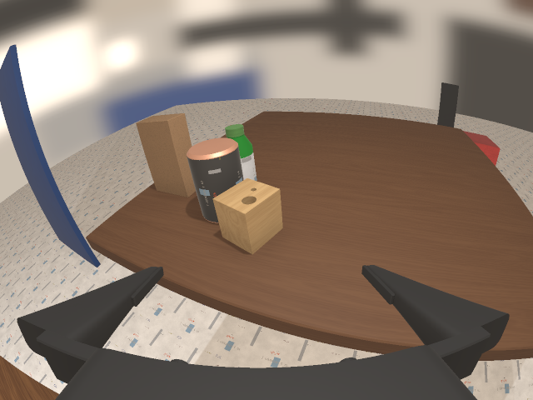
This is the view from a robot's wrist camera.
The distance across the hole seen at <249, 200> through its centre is 1.8 cm.
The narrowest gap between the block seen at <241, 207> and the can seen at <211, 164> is 0.9 cm.
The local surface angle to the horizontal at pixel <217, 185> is 90°.
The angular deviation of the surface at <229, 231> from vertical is 0°.
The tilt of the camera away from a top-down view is 57°.
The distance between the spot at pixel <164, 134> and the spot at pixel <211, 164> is 13.8 cm.
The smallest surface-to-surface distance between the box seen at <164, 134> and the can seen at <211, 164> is 5.6 cm.
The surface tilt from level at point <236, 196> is 0°.
